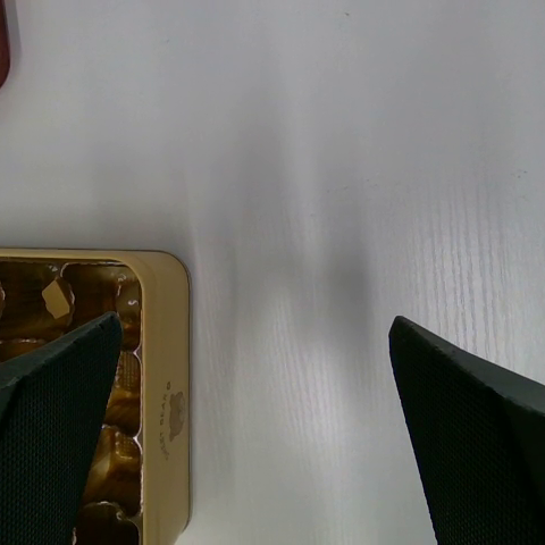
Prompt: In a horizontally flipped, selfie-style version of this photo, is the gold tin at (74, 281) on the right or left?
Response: right

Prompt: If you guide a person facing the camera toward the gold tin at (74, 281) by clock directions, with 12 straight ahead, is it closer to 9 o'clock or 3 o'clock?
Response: 3 o'clock

